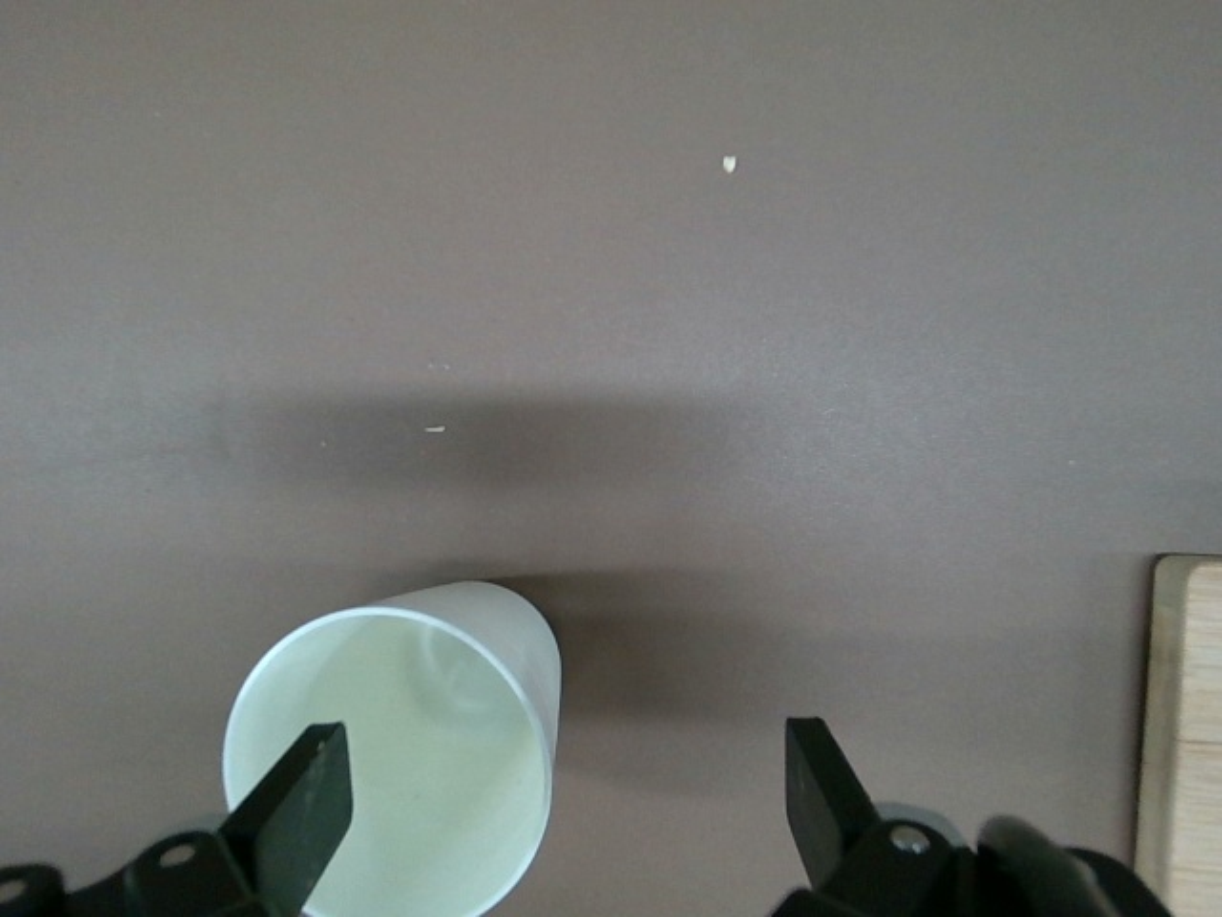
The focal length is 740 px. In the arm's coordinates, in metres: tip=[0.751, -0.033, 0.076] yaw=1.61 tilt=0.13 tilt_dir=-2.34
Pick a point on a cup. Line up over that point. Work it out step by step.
Cup: at (440, 679)
Where the gripper would land: (602, 638)
Offset right in the image ≈ -0.055 m
Offset up in the image ≈ -0.015 m
Image right, in the arm's axes = (cos(yaw), sin(yaw)) = (cos(1.61), sin(1.61)) = (-0.039, 0.999)
Image up, in the arm's axes = (-sin(yaw), cos(yaw)) = (-0.999, -0.039)
Move = offset right × image right + offset up × image up = -0.055 × (-0.039, 0.999) + (-0.015) × (-0.999, -0.039) = (0.017, -0.054) m
New position = tip + move = (0.751, -0.033) + (0.017, -0.054) = (0.768, -0.087) m
Length of the move = √(0.017² + (-0.054)²) = 0.057 m
Lined up to begin with (within 0.02 m)? 0.057 ≥ 0.02, so no
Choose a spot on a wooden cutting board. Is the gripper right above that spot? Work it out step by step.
Wooden cutting board: at (1180, 746)
Where the gripper would land: (602, 638)
Offset right in the image ≈ 0.171 m
Offset up in the image ≈ -0.027 m
Image right, in the arm's axes = (cos(yaw), sin(yaw)) = (cos(1.61), sin(1.61)) = (-0.039, 0.999)
Image up, in the arm's axes = (-sin(yaw), cos(yaw)) = (-0.999, -0.039)
Move = offset right × image right + offset up × image up = 0.171 × (-0.039, 0.999) + (-0.027) × (-0.999, -0.039) = (0.020, 0.172) m
New position = tip + move = (0.751, -0.033) + (0.020, 0.172) = (0.771, 0.139) m
Length of the move = √(0.020² + 0.172²) = 0.173 m
Lined up (within 0.02 m)? 0.173 ≥ 0.02, so no
